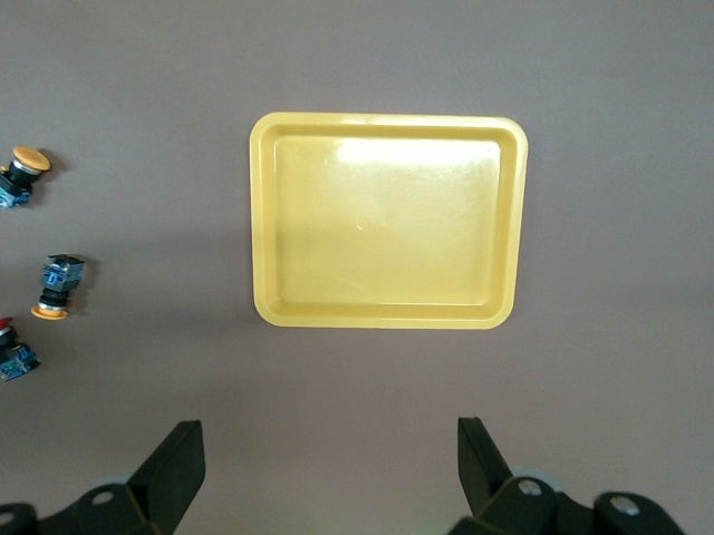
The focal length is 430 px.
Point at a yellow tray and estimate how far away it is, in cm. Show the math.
Pixel: (387, 214)
Edge pixels: (252, 218), (520, 223)
Size in pixels = √((520 − 252)² + (223 − 218)²) = 268 px
True size ≈ 33.2 cm
Distance = focal length × true size ÷ size in pixels = 430 × 33.2 ÷ 268 = 53.3 cm
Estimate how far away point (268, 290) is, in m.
0.555
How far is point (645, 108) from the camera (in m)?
0.528
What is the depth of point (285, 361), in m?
0.593
